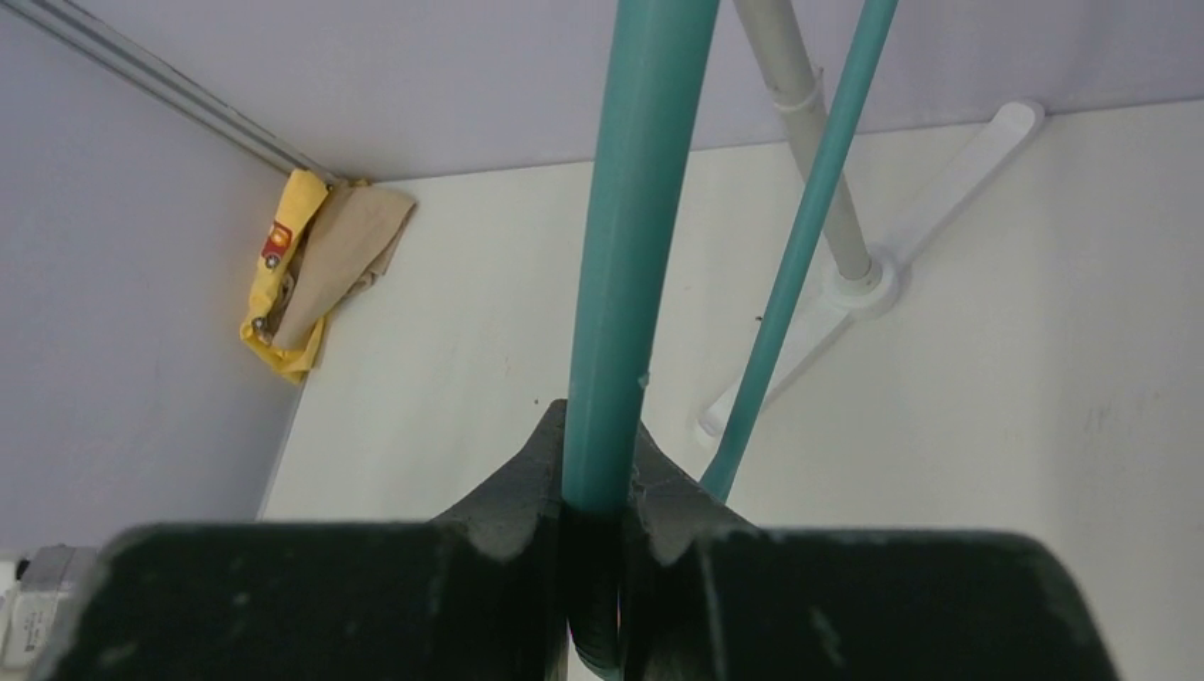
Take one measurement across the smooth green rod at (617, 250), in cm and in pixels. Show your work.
Physical span ≈ 1.0 cm
Endpoints: (584, 244), (666, 260)
Apparent span = √((666 − 584)² + (260 − 244)²) = 84 px
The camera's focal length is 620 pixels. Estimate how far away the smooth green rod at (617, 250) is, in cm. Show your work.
Distance = focal length × physical span / apparent span = 620 × 1.0 / 84 = 7.4 cm
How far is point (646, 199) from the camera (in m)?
0.069
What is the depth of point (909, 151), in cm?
53.1
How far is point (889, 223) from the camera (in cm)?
51.9
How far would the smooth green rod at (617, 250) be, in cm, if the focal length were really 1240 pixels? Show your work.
Distance = focal length × physical span / apparent span = 1240 × 1.0 / 84 = 14.8 cm
